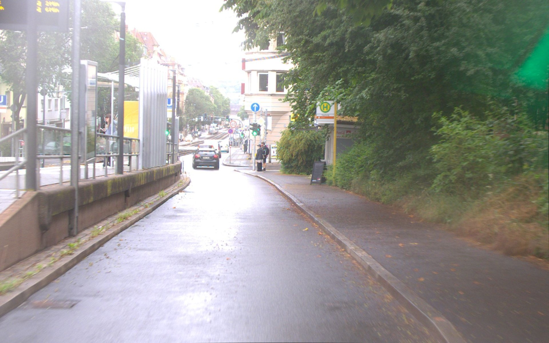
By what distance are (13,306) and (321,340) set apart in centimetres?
296

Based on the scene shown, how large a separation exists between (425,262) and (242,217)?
33.2ft

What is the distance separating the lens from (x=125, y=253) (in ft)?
46.7

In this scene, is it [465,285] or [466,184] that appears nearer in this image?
[465,285]

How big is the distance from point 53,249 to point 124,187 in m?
7.04

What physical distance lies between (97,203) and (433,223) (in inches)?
257

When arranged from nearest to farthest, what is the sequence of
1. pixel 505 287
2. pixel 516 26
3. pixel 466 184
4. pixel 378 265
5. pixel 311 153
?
pixel 505 287
pixel 378 265
pixel 466 184
pixel 516 26
pixel 311 153

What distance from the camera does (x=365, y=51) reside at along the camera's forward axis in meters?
21.3

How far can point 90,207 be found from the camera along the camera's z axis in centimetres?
1673

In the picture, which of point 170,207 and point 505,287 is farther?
point 170,207

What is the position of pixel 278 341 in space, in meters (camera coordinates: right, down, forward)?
(0.05, 1.39, 7.93)

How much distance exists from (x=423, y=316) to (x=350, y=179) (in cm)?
2761

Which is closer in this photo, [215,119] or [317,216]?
[317,216]

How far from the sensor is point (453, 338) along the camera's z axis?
25.6 ft

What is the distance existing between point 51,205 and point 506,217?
7129 mm

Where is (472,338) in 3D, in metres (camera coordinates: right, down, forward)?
(1.61, 1.36, 7.90)

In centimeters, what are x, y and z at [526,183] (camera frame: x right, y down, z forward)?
(420, 26, 1623)

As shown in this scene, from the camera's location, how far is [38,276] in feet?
35.3

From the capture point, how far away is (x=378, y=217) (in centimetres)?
2111

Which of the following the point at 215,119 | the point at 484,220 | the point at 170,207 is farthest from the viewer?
the point at 215,119

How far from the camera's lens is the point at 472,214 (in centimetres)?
1720

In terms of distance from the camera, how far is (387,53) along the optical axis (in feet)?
66.2

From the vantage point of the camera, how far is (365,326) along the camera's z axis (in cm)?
863
